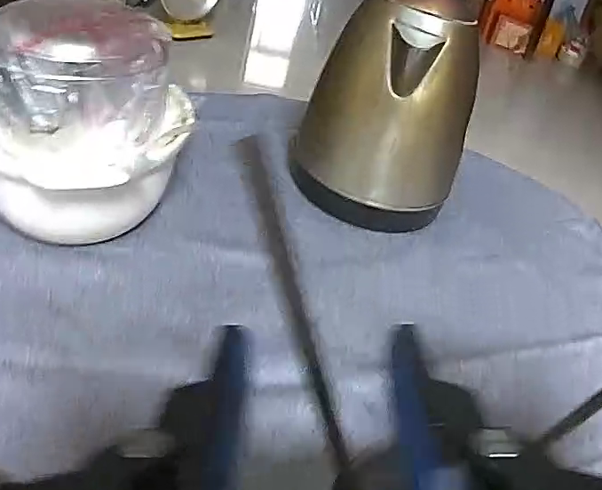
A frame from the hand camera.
| the point at x=264, y=123 observed depth | 23.7 in |
| the point at x=534, y=118 observed depth | 106.0 in |
| the point at x=201, y=4 observed depth | 90.6 in |
| the point at x=90, y=279 observed depth | 14.6 in |
